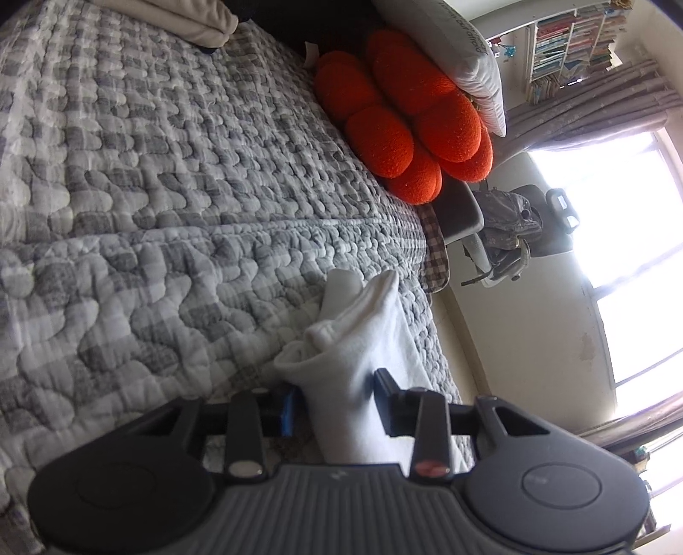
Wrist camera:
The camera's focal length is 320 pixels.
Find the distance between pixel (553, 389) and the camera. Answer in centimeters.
195.3 centimeters
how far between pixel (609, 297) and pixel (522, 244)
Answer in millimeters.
1131 millimeters
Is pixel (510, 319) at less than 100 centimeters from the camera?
no
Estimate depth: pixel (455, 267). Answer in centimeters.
219.4 centimeters
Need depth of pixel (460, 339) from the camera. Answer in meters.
2.229 meters
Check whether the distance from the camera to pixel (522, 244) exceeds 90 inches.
no
